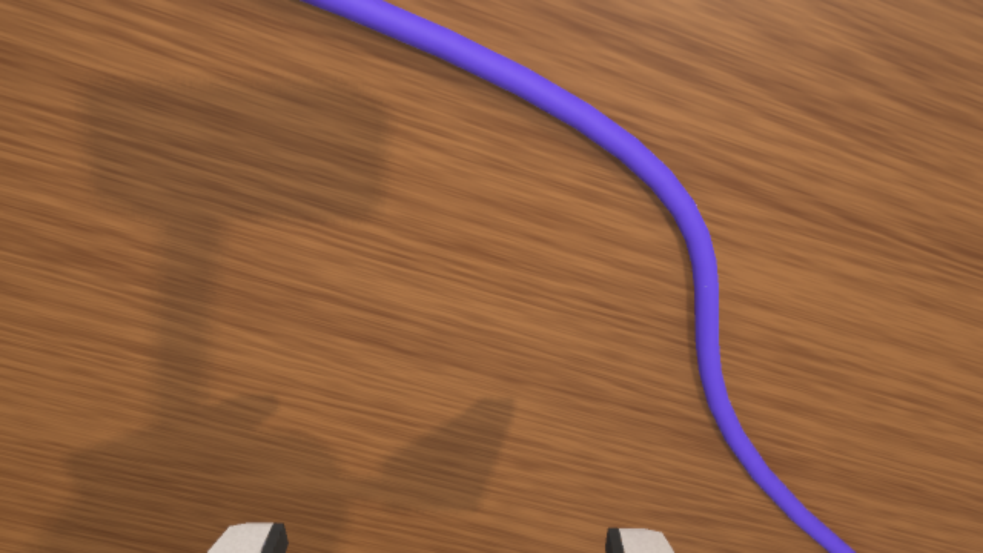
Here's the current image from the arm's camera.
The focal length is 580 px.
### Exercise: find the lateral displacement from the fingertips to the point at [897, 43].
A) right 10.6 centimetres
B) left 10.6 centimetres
A)

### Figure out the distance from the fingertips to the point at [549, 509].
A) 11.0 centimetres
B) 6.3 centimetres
A)

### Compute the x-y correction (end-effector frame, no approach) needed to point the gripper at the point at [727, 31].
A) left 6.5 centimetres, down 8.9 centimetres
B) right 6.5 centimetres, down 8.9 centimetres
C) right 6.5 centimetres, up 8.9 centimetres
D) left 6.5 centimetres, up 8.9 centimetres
C)

